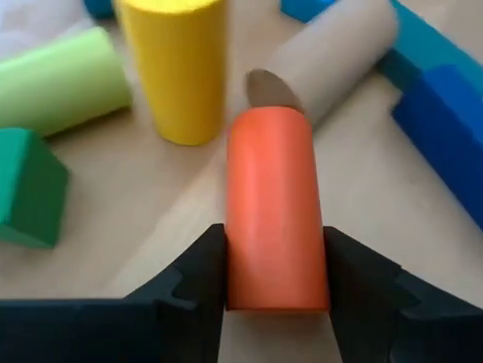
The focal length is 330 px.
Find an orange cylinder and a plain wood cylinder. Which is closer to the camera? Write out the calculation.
Orange cylinder: pixel (274, 211), depth ~ 8.9 cm
Plain wood cylinder: pixel (332, 70), depth ~ 11.7 cm
Comparison: 8.9 < 11.7
Closer: orange cylinder
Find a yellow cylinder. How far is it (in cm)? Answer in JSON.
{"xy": [181, 66], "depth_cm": 8.9}
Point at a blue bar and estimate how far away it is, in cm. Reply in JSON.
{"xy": [473, 151], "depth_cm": 11.1}
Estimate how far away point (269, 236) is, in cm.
8.7
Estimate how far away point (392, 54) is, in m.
0.14
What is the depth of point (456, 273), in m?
0.11
